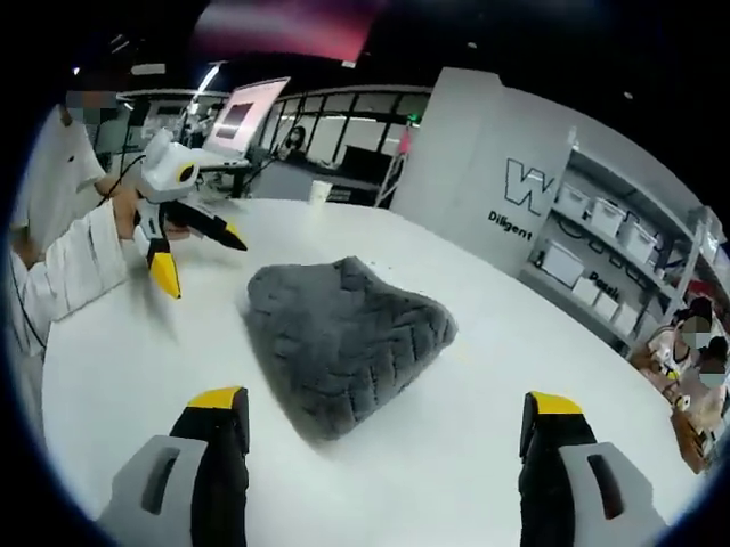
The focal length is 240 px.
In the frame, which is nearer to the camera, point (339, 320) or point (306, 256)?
point (339, 320)

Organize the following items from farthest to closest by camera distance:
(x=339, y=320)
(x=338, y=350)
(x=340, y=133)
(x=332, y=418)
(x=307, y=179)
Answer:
(x=340, y=133), (x=307, y=179), (x=339, y=320), (x=338, y=350), (x=332, y=418)

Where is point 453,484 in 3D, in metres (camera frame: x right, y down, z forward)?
(0.064, 0.171, 0.145)

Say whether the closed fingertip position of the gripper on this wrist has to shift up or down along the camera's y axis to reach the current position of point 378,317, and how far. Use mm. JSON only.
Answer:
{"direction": "up", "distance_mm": 26}

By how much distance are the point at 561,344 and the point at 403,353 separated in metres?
0.54

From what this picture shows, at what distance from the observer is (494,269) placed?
0.87 metres

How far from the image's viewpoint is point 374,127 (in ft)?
11.45

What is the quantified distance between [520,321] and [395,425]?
1.463ft

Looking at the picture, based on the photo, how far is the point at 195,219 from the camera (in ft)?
0.85

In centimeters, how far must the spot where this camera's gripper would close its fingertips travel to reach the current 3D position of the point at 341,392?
4.7

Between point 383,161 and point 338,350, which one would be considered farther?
point 383,161

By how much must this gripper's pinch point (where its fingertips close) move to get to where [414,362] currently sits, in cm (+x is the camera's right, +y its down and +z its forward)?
(1.5, 0.1, 3.7)

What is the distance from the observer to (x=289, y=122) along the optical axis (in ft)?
15.76

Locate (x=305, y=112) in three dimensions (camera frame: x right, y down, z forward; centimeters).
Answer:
(-171.8, -404.9, 444.3)

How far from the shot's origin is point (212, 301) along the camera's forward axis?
9.57 inches

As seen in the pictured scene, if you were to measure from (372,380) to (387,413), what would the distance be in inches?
2.86

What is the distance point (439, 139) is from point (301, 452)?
2.92m

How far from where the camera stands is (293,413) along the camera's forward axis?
0.17 meters

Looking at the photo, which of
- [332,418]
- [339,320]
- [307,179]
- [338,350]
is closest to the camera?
[332,418]

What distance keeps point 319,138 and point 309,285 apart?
5.20 m

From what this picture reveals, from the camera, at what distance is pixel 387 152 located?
136.45 inches

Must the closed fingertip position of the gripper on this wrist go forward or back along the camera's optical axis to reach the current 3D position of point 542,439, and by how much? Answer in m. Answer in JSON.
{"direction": "back", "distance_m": 0.068}

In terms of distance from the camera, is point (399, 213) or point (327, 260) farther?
point (399, 213)

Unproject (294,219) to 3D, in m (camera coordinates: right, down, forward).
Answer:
(-0.221, -0.172, 0.600)

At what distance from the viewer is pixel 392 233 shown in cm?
79.1

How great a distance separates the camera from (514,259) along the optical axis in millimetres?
2262

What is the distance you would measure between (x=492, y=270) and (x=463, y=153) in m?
2.06
